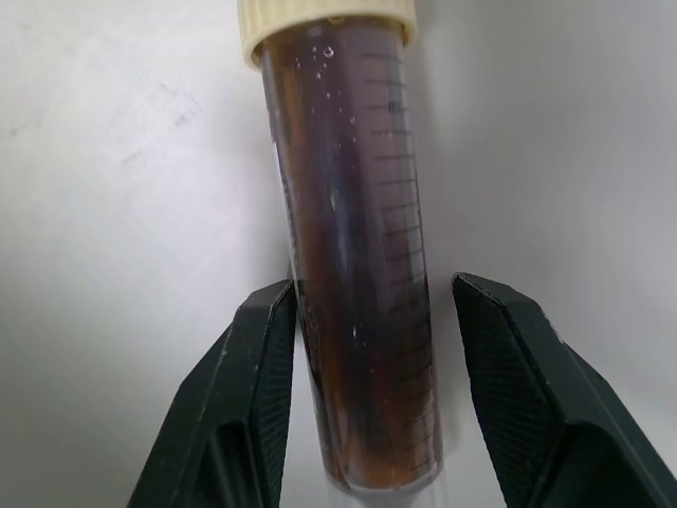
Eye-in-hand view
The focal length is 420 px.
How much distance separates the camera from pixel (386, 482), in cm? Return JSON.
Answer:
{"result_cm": 8.9}
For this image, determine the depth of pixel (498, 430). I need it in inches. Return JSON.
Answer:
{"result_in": 3.0}
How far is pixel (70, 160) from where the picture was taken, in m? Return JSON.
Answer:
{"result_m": 0.101}
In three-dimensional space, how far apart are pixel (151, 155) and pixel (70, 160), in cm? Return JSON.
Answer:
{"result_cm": 2.0}
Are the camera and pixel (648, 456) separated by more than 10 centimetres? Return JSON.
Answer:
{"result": false}
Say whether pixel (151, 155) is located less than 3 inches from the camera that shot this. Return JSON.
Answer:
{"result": false}
